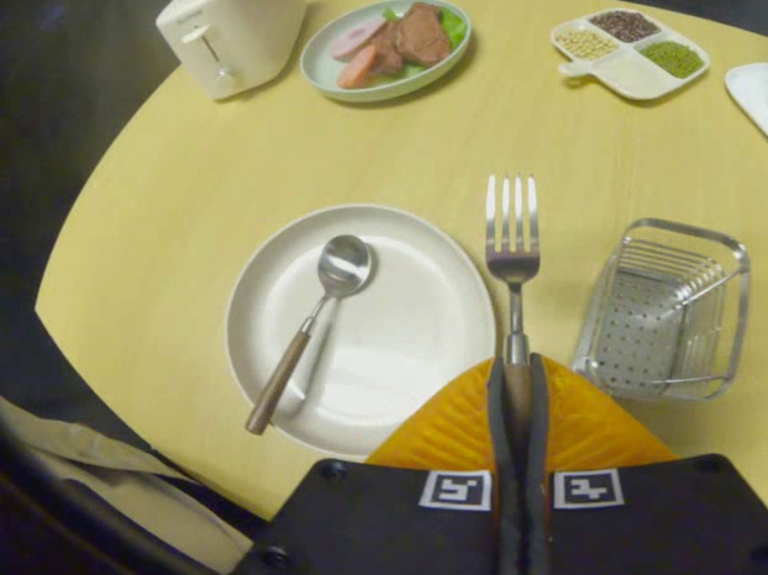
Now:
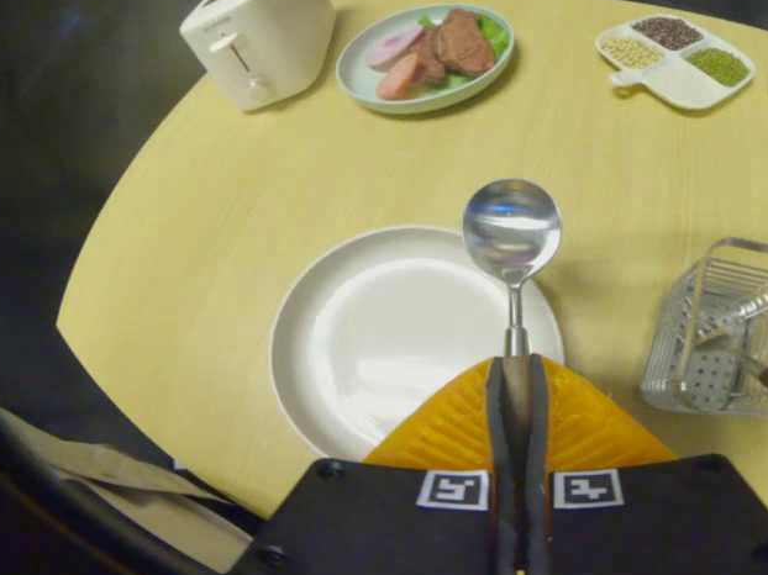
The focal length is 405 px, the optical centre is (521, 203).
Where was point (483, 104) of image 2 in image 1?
[436, 93]
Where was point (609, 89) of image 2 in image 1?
[560, 79]
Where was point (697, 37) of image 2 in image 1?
[653, 30]
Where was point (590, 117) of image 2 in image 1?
[540, 107]
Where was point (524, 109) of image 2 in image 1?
[475, 98]
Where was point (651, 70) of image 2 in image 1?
[602, 62]
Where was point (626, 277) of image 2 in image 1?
[564, 260]
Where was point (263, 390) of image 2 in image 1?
[221, 365]
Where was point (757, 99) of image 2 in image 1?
[710, 90]
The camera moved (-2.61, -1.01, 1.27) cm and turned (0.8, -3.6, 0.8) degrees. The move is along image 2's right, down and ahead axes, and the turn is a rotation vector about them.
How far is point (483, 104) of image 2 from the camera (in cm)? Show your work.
In image 1: (436, 93)
Lens distortion: too large to triangulate
Depth ≈ 40.3 cm
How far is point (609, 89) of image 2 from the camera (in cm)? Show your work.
In image 1: (560, 79)
Lens distortion: too large to triangulate
Depth ≈ 40.7 cm
